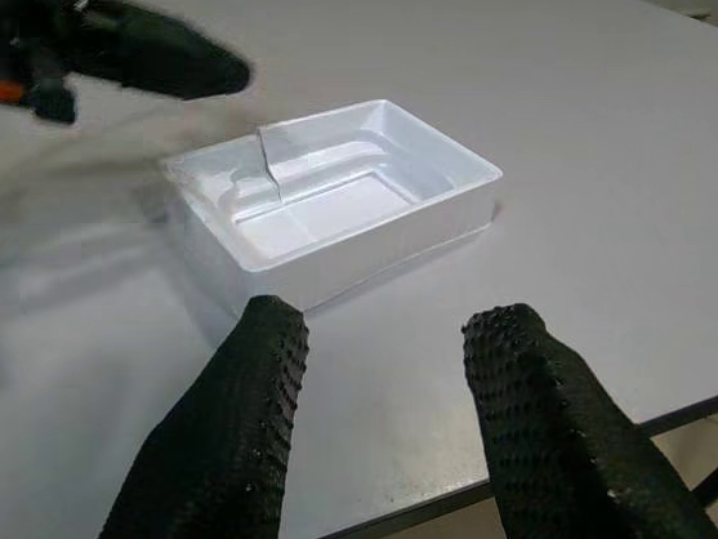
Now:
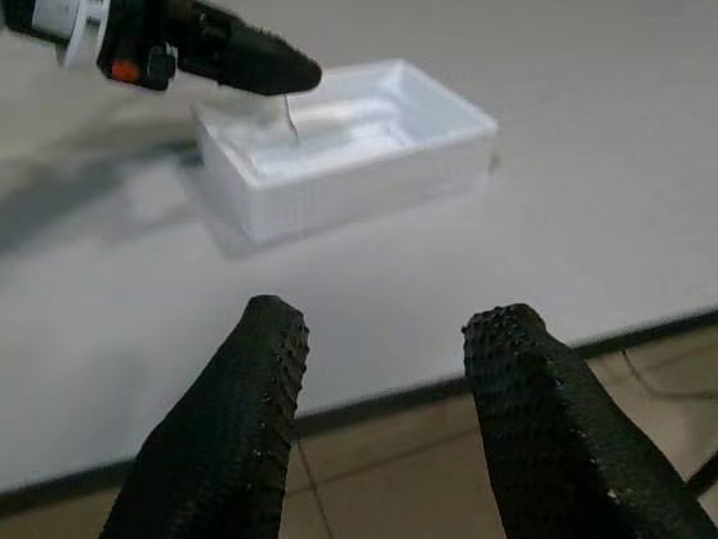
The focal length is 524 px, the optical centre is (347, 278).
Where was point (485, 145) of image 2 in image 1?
[488, 193]
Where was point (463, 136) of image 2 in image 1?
[464, 187]
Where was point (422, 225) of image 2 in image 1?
[425, 291]
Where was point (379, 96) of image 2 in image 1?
[363, 140]
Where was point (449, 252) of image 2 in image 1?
[459, 324]
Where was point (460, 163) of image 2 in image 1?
[462, 216]
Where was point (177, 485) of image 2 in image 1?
on the gripper
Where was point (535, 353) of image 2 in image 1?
on the gripper
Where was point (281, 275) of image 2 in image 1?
hidden
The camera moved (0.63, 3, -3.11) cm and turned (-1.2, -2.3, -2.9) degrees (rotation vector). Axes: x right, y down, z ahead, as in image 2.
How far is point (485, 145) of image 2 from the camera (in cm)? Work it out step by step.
Same point in image 1: (488, 193)
Lens distortion: small
Corrected for the turn = (488, 193) rotated by (1.2, 2.3, 2.9) degrees = (516, 189)
Parallax in y = 189 − 145 = 44 px
Pixels from centre = 189 − 278 = -89 px
Depth = (focal length × move down − pixels from centre × move ahead) ÷ parallax = (524 × 3 − (-89) × (-3.11)) ÷ 44 = (1572 − 276.79) ÷ 44 = 1295.21 ÷ 44 = 29.4 cm
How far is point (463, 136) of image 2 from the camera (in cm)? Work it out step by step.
Same point in image 1: (464, 187)
Lens distortion: small
Corrected for the turn = (464, 187) rotated by (1.2, 2.3, 2.9) degrees = (492, 181)
Parallax in y = 181 − 136 = 45 px
Pixels from centre = 181 − 278 = -97 px
Depth = (focal length × move down − pixels from centre × move ahead) ÷ parallax = (524 × 3 − (-97) × (-3.11)) ÷ 45 = (1572 − 301.67) ÷ 45 = 1270.33 ÷ 45 = 28.2 cm
